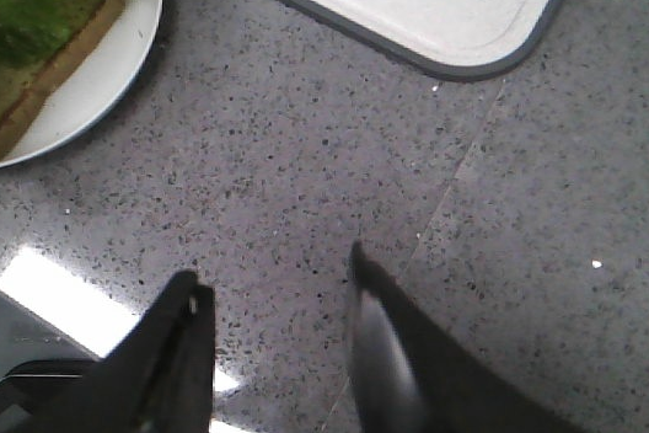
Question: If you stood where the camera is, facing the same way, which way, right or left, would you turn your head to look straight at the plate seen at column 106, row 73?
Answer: left

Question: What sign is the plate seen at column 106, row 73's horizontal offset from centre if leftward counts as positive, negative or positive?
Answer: positive

